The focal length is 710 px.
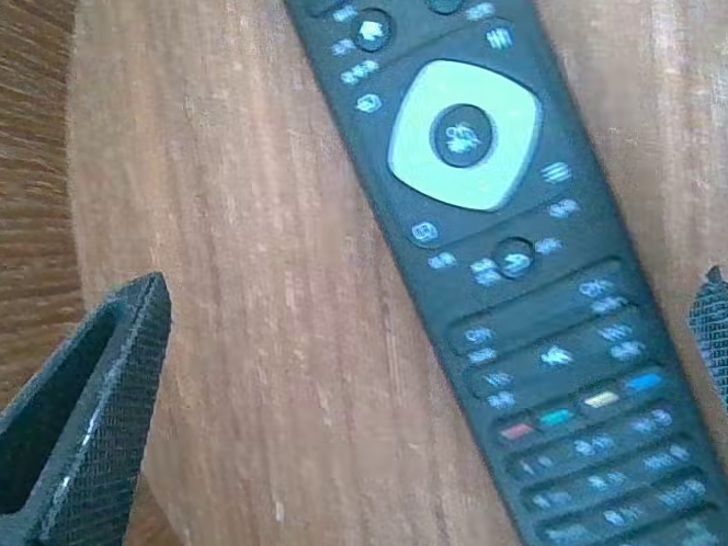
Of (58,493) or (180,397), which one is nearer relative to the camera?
(58,493)

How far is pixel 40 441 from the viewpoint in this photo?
0.272 feet

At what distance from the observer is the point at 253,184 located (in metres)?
0.187

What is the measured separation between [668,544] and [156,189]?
0.154 meters

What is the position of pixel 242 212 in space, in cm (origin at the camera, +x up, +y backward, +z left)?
(1.6, -18.8, 3.2)

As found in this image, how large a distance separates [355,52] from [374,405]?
0.088m

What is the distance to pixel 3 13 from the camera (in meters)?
0.162

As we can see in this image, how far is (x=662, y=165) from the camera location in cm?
16.6

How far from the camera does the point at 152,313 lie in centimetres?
10.6

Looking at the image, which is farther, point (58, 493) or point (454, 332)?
point (454, 332)

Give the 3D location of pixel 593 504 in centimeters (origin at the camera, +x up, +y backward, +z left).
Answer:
(-5.4, -16.0, -5.3)

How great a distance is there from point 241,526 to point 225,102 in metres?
0.116

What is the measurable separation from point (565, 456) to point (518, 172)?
6.5cm

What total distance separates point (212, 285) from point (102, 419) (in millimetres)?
108

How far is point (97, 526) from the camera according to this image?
0.081m

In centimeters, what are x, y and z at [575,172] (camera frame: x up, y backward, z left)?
(2.2, -15.7, -4.6)

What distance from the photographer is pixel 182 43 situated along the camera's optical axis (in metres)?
0.187

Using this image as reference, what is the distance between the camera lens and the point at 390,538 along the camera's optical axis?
0.621 feet

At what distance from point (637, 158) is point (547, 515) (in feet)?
0.282

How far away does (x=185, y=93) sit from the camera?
0.615 feet

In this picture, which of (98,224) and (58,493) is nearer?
(58,493)
